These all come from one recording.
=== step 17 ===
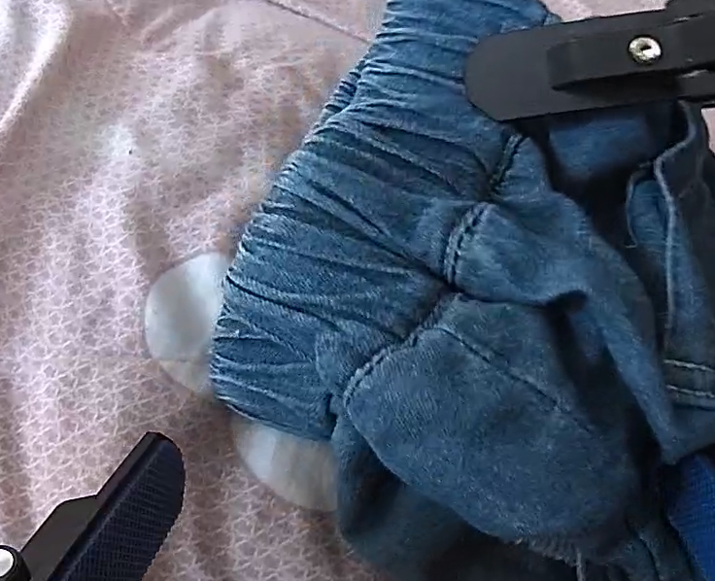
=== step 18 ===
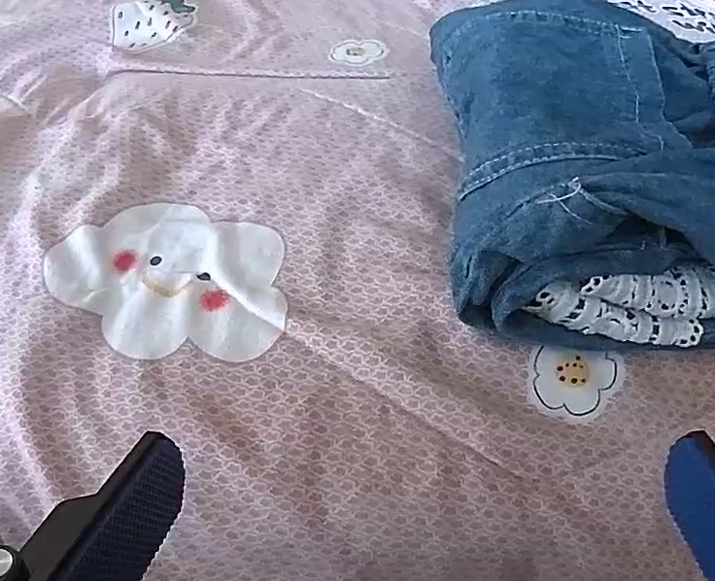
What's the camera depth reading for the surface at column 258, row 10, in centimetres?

38.3

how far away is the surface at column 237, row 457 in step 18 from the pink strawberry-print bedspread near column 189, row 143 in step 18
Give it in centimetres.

16.0

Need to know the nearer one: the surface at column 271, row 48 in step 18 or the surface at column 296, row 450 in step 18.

surface at column 296, row 450 in step 18

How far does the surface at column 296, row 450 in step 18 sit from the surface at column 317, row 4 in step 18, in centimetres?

32.5

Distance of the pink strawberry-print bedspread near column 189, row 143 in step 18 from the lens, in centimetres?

27.7

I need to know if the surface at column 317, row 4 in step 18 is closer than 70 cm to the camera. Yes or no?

yes

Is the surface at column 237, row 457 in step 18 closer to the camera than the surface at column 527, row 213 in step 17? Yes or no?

no

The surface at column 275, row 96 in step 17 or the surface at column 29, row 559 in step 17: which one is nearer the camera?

surface at column 29, row 559 in step 17

